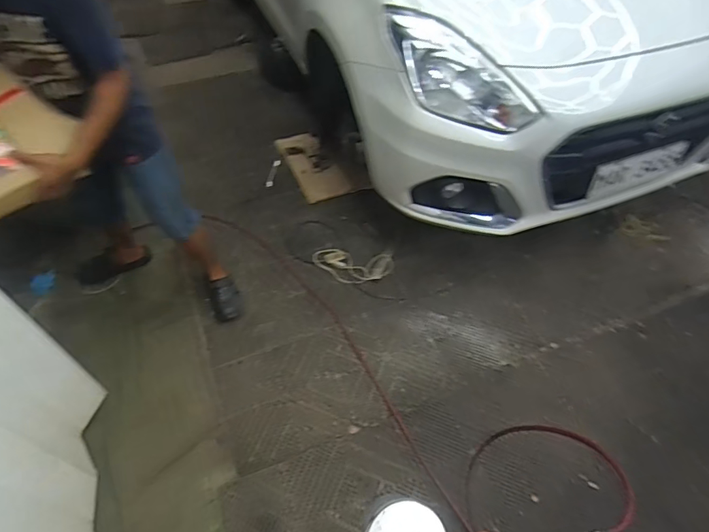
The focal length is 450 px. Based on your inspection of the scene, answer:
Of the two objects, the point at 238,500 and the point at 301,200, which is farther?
the point at 301,200

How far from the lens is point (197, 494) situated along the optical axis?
141.4 cm

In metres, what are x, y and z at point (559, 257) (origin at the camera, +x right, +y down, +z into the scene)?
(0.897, -0.036, 1.965)

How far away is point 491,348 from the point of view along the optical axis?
5.666 feet

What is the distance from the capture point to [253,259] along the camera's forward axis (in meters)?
1.939

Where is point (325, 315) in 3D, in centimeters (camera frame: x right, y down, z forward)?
(-11.2, 19.3, 175.8)

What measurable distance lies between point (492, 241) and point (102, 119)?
1.484 metres

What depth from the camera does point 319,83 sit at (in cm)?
204.1

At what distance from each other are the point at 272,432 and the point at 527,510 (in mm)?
842

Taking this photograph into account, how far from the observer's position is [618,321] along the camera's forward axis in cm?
180.5

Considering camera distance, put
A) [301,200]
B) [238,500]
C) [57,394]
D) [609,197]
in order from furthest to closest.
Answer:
[301,200] → [609,197] → [238,500] → [57,394]

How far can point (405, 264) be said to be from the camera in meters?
2.052

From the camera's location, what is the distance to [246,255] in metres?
1.953

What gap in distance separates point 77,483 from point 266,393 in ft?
1.947

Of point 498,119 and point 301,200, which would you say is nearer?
point 498,119

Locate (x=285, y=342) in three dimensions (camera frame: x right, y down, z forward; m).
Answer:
(-0.262, 0.289, 1.707)

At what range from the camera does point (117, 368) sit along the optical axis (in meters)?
1.593

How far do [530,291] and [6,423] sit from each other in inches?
70.72

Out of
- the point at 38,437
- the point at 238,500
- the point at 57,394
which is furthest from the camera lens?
the point at 238,500

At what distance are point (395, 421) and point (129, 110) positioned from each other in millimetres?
1273

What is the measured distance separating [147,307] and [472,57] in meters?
1.487

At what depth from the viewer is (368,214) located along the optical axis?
6.937 ft

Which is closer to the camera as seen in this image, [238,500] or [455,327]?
[238,500]
